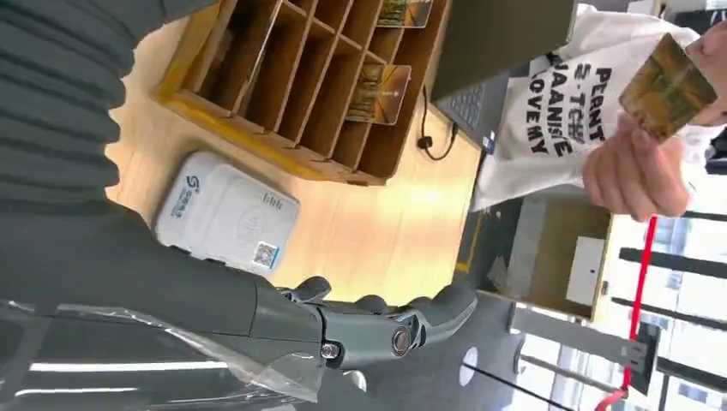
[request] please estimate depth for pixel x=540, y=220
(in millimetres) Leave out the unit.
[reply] 2901
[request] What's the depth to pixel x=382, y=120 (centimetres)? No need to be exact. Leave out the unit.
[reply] 31
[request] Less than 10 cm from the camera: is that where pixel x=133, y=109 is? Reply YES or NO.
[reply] NO.
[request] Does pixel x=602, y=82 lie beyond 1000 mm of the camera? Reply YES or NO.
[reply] NO.
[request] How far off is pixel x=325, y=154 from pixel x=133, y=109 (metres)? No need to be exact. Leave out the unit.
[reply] 0.14
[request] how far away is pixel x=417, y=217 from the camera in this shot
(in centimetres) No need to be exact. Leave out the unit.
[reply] 60
